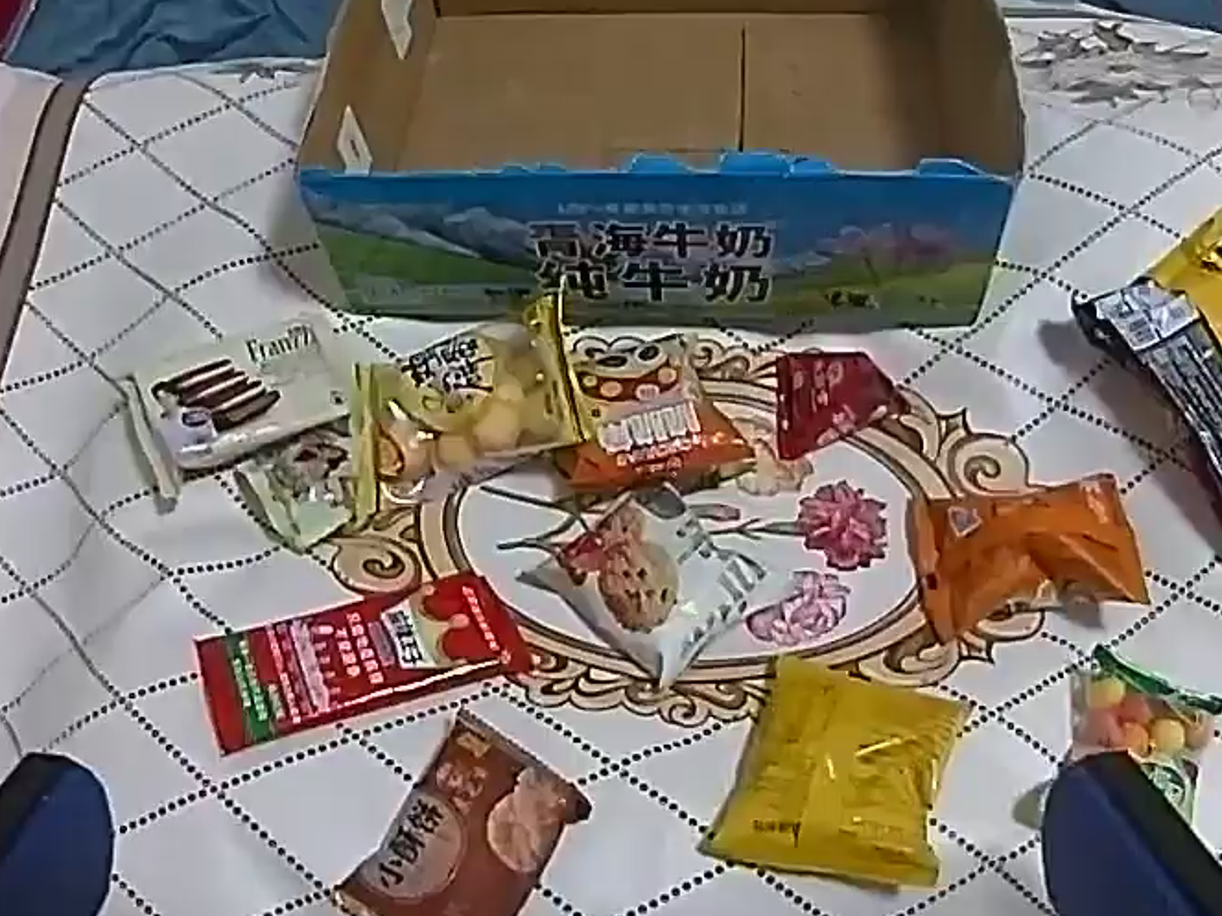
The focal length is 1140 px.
Imagine a barrier running down the left edge of the frame. Which would be nearer to it sideways, the red strip pack or the cookie packet at column 655, row 585?
The red strip pack
Suppose the cookie packet at column 655, row 585 is to be moved into the red strip pack's column of the photo. Is the needed shift toward the left?
Yes
To find the orange bag at column 1029, row 553 in a copy of this photo flipped top-to-bottom, should you look on the right or left?
Right
In a per-half count of items, which half's total, left or right, does the yellow bag at column 839, row 775 add to?
Right
